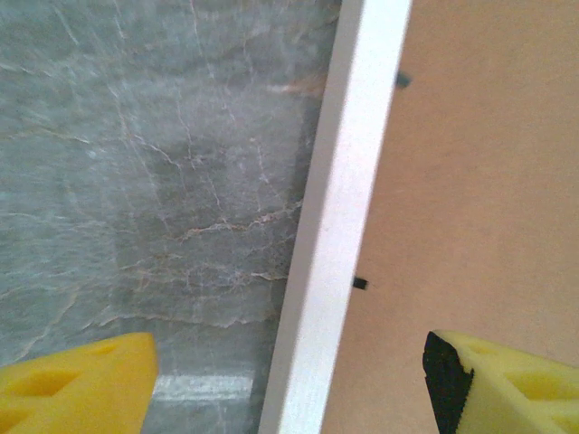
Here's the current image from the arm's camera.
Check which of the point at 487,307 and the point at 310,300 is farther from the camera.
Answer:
point at 487,307
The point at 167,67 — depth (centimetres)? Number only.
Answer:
13.4
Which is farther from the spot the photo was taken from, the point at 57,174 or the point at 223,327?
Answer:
point at 223,327
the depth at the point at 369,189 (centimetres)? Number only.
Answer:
13.5
